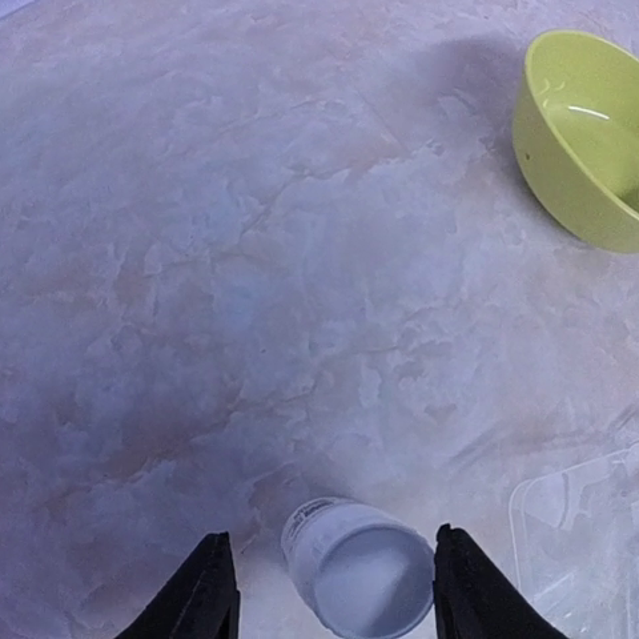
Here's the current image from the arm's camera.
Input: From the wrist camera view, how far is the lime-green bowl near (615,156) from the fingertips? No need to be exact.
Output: About 0.22 m straight-line.
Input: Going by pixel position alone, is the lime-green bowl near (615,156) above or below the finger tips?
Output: In the shot, the lime-green bowl near (615,156) is above the finger tips.
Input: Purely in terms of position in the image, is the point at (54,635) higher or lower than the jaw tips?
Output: In the image, the point at (54,635) appears lower than the jaw tips.
